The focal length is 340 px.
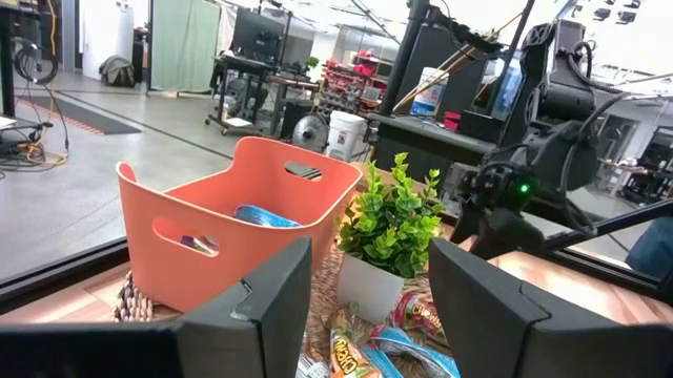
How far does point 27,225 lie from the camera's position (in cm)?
146.2

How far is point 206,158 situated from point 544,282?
7.780ft

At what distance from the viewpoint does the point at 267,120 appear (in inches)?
146.50

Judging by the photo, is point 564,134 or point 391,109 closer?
point 564,134

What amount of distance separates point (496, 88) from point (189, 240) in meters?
1.147

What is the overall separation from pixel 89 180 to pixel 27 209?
0.368 m

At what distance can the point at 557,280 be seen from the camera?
1.902 feet

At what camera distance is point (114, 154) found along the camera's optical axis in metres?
2.215

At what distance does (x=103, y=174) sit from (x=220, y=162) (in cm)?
73.4

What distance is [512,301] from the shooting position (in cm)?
6.5

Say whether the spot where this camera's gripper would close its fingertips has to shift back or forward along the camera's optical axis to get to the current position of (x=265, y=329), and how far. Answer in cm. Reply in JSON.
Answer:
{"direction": "back", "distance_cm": 5.0}

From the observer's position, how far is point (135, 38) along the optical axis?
3.933 meters

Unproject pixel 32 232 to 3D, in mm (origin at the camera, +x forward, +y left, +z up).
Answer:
(1429, 1304, -173)

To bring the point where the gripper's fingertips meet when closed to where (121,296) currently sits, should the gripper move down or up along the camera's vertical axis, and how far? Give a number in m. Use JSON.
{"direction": "down", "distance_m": 0.081}

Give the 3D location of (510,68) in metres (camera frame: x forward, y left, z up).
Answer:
(1.124, -0.569, 0.410)

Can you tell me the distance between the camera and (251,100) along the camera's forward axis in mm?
3801

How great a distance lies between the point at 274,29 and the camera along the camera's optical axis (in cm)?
345.9

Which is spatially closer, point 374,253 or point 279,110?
point 374,253

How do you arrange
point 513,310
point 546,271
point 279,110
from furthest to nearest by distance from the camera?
point 279,110, point 546,271, point 513,310

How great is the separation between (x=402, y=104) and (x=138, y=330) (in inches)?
52.45

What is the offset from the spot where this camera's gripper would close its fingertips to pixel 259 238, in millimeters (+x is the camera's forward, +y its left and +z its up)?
(155, 72, -18)

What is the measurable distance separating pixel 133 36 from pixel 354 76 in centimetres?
264.5

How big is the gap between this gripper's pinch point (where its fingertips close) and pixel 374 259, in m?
0.226

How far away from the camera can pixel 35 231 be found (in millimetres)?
1441

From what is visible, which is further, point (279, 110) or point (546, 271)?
point (279, 110)

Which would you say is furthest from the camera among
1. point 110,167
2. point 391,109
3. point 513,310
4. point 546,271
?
point 110,167

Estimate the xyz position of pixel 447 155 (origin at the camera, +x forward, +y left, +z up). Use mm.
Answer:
(1025, -325, 108)
